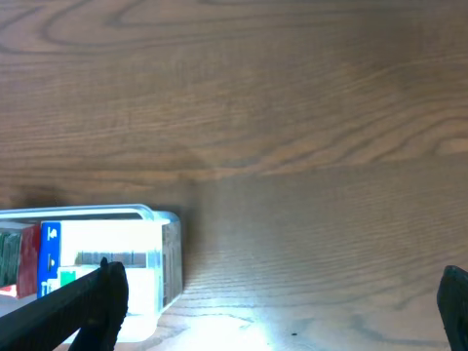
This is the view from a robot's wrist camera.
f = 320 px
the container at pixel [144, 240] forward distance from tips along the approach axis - 23.7 cm.
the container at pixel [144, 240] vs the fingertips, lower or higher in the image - Higher.
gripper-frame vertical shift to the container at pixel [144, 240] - 15.7 cm down.
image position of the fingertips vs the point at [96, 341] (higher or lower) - Higher.
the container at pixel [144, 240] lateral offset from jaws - 16.5 cm left.
